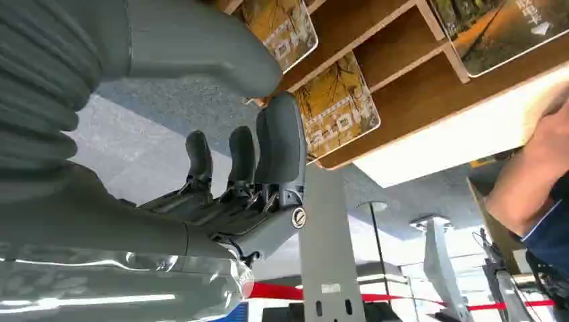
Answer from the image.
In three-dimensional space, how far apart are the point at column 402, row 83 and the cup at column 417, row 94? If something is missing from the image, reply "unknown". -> unknown
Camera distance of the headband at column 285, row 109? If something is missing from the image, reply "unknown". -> unknown
Would you say the point at column 383, row 15 is behind the box at column 429, row 100, depth-wise, from the camera's view? Answer yes or no. If something is missing from the image, reply "unknown". -> no
What depth would a depth sensor at the camera report for the point at column 323, row 86? -> 0.169 meters, roughly.
